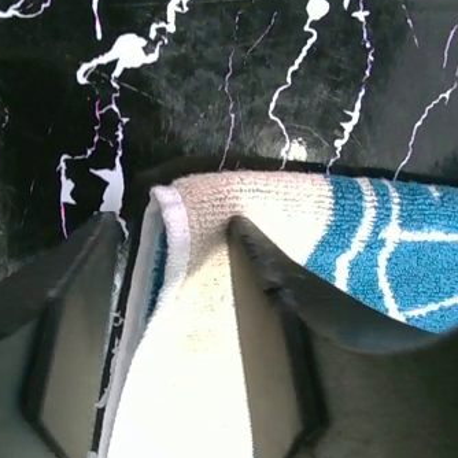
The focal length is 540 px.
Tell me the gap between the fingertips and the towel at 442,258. 9.4 cm
